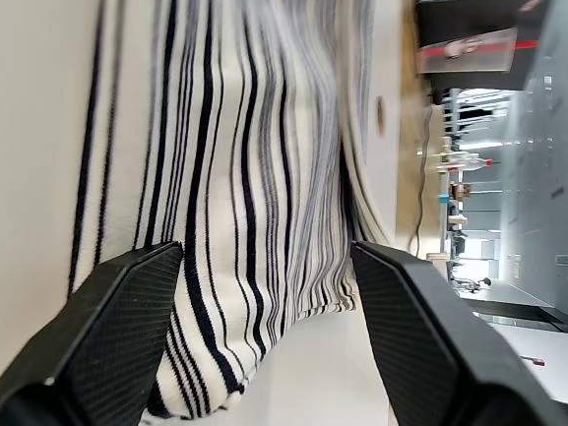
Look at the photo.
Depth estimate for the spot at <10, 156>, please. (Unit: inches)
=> The range from the camera to the spot at <10, 156> is 2.9 inches.
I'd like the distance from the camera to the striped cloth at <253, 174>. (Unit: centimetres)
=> From the lens, the striped cloth at <253, 174> is about 13.7 centimetres away.
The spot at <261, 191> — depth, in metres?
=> Along the camera's viewing axis, the spot at <261, 191> is 0.142 metres out.
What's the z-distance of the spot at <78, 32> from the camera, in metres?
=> The camera sees the spot at <78, 32> at a depth of 0.090 metres.
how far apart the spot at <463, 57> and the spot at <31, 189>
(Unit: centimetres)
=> The spot at <463, 57> and the spot at <31, 189> sit about 82.4 centimetres from each other.
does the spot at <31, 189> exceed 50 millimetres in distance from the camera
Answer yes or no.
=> yes
